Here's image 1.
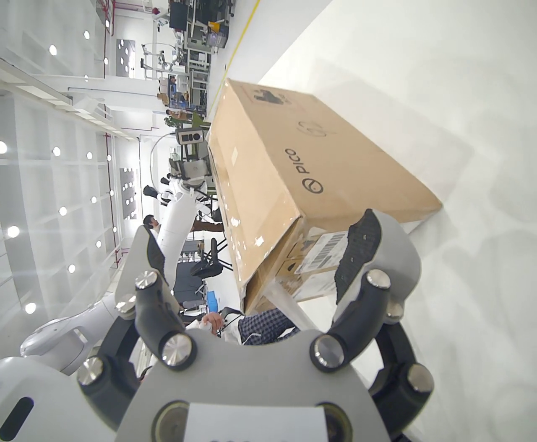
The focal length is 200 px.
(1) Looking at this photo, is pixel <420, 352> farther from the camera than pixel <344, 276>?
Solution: yes
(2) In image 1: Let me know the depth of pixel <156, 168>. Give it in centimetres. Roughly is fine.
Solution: about 573 cm
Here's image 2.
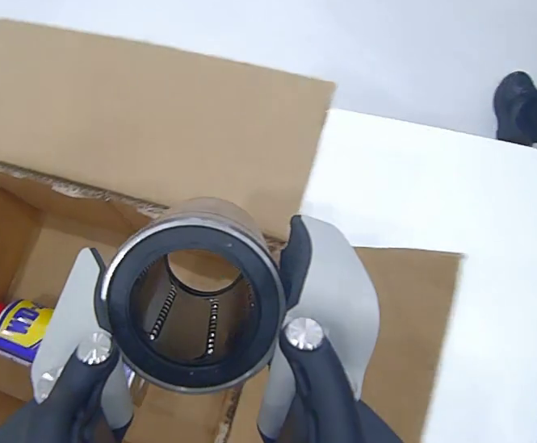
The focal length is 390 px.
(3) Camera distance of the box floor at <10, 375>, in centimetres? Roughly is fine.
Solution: about 39 cm
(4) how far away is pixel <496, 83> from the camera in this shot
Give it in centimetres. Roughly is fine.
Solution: about 125 cm
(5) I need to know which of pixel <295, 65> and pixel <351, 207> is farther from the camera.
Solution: pixel <295, 65>
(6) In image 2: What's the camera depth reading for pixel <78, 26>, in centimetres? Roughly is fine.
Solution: about 129 cm
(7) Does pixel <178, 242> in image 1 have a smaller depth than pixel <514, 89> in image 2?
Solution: yes
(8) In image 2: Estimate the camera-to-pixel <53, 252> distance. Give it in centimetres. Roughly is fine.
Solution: about 43 cm
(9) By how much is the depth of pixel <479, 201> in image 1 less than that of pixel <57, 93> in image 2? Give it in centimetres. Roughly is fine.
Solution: 15 cm
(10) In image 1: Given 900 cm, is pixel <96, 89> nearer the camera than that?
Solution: yes
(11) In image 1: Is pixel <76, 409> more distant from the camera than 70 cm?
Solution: no
